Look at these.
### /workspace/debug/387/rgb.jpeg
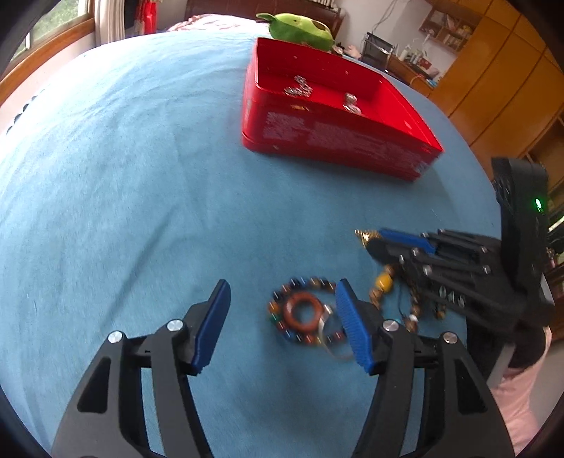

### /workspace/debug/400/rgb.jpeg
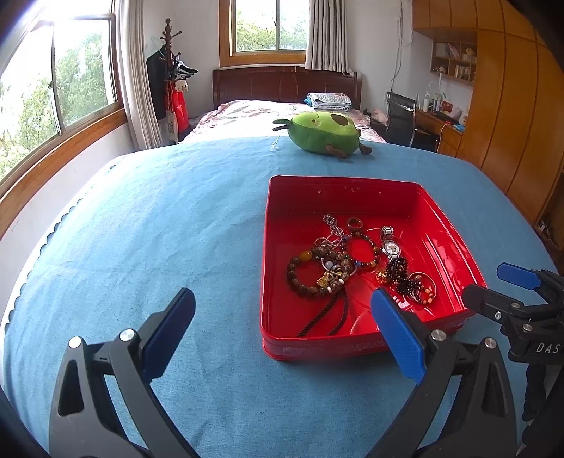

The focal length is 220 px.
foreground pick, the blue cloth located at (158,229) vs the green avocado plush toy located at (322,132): blue cloth
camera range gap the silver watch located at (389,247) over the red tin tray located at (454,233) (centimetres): 6.1
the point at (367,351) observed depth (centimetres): 17.4
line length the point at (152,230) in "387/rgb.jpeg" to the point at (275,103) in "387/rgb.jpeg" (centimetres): 13.8
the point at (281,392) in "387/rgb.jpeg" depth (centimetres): 11.8
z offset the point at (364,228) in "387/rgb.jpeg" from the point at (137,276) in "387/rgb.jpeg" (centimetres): 7.3
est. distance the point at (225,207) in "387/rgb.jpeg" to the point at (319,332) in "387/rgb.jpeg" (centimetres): 11.7
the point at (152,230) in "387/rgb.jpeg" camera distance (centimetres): 14.1
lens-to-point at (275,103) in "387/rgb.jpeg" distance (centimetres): 15.4
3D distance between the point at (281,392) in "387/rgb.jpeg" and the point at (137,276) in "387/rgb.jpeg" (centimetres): 12.7
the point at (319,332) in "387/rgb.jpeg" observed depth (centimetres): 14.1
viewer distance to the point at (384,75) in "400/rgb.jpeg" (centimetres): 201.9
